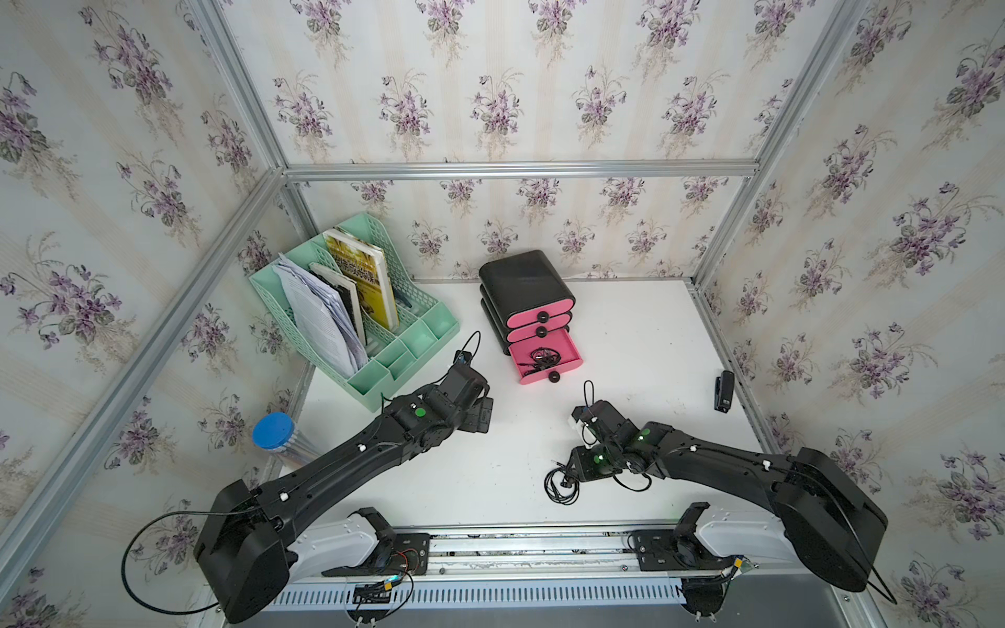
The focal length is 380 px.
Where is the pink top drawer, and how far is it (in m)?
(521, 320), 0.929 m
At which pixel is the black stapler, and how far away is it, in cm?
(724, 383), 95.6 cm
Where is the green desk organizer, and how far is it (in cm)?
(353, 304), 95.2 cm
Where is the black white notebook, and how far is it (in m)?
(347, 289), 0.918 m
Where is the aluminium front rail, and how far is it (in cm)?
(571, 575), 73.2 cm
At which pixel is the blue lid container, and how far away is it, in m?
(282, 437), 0.703 m
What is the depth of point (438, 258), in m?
1.213
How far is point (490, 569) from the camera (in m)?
0.738
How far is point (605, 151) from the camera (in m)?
0.959
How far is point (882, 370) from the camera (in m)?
0.690
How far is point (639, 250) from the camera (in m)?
1.204
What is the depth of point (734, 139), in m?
0.934
